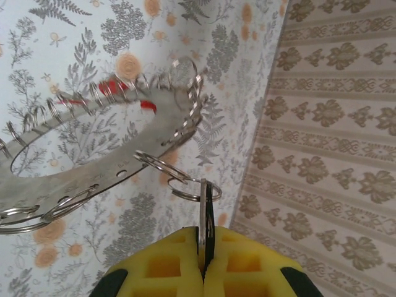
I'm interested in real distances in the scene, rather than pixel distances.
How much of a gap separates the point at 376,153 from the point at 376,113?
0.284ft

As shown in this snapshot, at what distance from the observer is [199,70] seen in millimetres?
473

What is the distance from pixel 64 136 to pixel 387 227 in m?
0.60

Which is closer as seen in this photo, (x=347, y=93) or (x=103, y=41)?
(x=103, y=41)

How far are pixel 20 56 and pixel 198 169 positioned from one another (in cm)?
35.9

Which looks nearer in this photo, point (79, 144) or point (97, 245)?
point (79, 144)

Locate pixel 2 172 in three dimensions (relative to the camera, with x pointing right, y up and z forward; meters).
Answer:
(-0.233, -0.029, 0.282)

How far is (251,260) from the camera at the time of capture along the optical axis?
0.229 ft

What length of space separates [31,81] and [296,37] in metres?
0.65

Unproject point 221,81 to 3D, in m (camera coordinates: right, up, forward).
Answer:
(0.046, 0.145, 0.523)

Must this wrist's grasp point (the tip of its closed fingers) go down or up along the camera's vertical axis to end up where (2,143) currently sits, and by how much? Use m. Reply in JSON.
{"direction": "up", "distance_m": 0.041}

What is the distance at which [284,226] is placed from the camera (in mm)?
605

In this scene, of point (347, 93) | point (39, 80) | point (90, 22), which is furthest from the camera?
point (347, 93)

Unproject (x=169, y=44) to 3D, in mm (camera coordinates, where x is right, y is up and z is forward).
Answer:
(-52, 178, 414)

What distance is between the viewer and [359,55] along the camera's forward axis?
1.825 feet

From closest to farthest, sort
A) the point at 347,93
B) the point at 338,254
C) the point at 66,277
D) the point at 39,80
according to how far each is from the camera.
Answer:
the point at 39,80
the point at 66,277
the point at 338,254
the point at 347,93

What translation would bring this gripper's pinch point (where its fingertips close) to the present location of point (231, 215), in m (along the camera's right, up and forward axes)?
(0.088, -0.155, 0.583)

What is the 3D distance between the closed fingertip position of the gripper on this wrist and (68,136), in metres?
0.30

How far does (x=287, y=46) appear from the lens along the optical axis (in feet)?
2.23

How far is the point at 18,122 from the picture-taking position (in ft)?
0.94

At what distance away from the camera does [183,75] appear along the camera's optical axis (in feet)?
1.47

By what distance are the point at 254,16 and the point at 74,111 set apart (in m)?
0.46

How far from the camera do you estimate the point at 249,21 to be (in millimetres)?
551

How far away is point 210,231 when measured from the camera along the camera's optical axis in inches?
3.18

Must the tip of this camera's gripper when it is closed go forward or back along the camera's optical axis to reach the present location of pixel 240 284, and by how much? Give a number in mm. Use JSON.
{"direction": "back", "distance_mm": 36}

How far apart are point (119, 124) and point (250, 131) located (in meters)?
0.37

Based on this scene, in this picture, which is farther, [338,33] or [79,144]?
[338,33]
